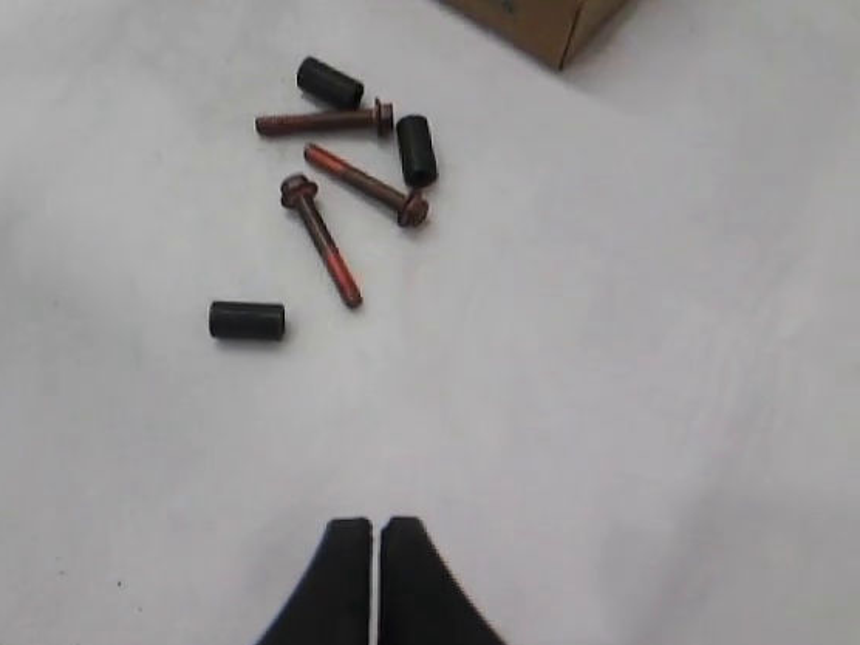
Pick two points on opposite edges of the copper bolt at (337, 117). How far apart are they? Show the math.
True size ≈ 7.4 cm
Edges: (255, 119), (393, 117)
Apparent size = √((393 - 255)² + (119 - 117)²) = 138 px
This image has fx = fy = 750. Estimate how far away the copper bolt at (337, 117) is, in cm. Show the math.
Depth = focal length × true size / apparent size = 750 × 7.4 / 138 = 40.2 cm
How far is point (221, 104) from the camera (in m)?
0.421
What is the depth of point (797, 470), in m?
0.345
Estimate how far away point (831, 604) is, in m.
0.323
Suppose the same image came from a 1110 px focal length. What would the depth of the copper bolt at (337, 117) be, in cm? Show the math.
Depth = focal length × true size / apparent size = 1110 × 7.4 / 138 = 59.5 cm
